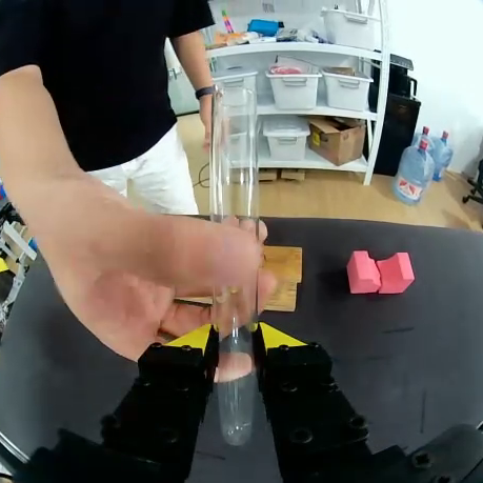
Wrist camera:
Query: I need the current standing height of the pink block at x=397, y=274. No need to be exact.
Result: 4 centimeters
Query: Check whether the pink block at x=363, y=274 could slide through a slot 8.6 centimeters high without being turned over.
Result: yes
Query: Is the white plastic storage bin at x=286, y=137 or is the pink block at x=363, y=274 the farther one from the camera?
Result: the white plastic storage bin
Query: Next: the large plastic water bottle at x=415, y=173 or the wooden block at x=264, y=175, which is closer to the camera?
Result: the large plastic water bottle
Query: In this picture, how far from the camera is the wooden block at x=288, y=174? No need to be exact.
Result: 156 centimeters
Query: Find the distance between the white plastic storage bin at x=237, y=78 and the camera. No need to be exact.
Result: 102 centimeters
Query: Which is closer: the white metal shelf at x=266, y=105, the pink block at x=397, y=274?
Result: the pink block
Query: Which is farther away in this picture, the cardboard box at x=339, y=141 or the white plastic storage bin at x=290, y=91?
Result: the cardboard box
